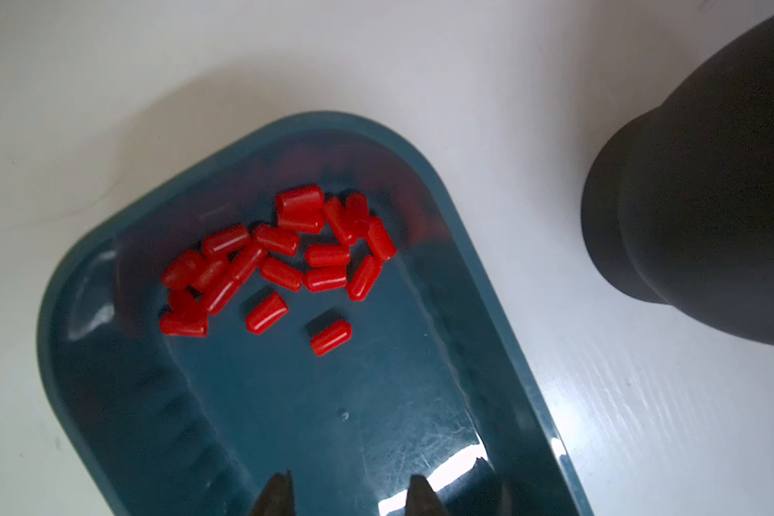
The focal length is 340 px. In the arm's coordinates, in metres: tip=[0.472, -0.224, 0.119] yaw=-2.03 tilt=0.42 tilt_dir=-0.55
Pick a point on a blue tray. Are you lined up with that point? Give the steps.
Blue tray: at (187, 416)
Going straight down, the gripper lands at: (342, 386)
Offset right in the picture ≈ -0.085 m
Offset up in the picture ≈ -0.012 m
Picture right, in the arm's axes = (cos(yaw), sin(yaw)) = (cos(-2.03), sin(-2.03)) = (-0.443, -0.896)
Picture up, in the arm's axes = (-sin(yaw), cos(yaw)) = (0.896, -0.443)
Move = offset right × picture right + offset up × picture up = -0.085 × (-0.443, -0.896) + (-0.012) × (0.896, -0.443) = (0.027, 0.081) m
Target = tip + move = (0.472, -0.224) + (0.027, 0.081) = (0.499, -0.143) m
Length of the move = √(0.027² + 0.081²) = 0.085 m
Lined up (within 0.02 m)? 0.085 ≥ 0.02, so no
